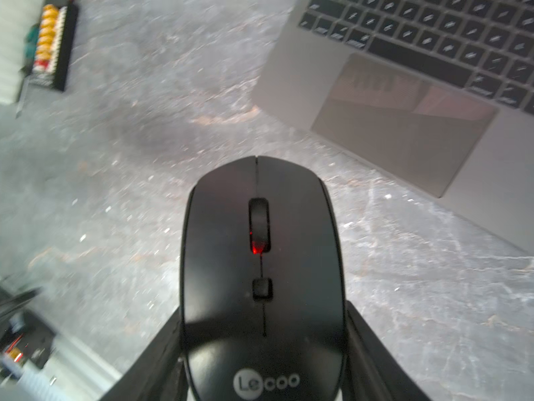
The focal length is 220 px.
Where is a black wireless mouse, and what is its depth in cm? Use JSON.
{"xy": [263, 337], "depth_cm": 7.3}
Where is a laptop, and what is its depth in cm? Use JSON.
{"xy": [445, 89], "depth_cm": 21.7}
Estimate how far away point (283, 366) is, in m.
0.072
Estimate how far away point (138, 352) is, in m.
0.325
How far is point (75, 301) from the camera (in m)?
0.372
